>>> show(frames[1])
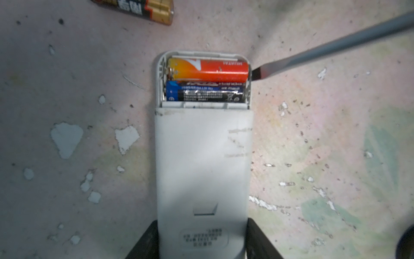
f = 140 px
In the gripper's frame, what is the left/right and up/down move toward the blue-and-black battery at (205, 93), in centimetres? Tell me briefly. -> Just 0.3 centimetres to the right and 7.5 centimetres up.
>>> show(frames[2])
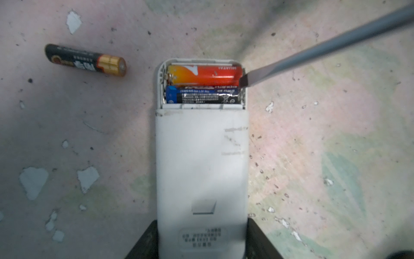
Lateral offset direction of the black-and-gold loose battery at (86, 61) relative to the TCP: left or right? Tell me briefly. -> Should be left.
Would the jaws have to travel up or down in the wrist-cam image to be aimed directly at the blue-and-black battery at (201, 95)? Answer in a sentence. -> It's up.
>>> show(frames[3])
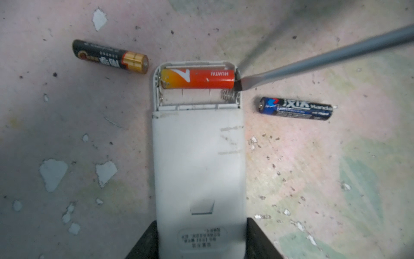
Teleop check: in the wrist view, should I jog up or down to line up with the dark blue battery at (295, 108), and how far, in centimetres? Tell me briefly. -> 6.5 centimetres up relative to the gripper axis.
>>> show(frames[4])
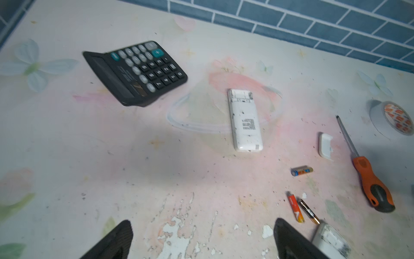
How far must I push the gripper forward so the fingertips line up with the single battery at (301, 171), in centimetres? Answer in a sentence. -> The single battery at (301, 171) is 16.2 centimetres ahead.
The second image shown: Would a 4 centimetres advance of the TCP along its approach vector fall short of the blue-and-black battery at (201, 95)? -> No.
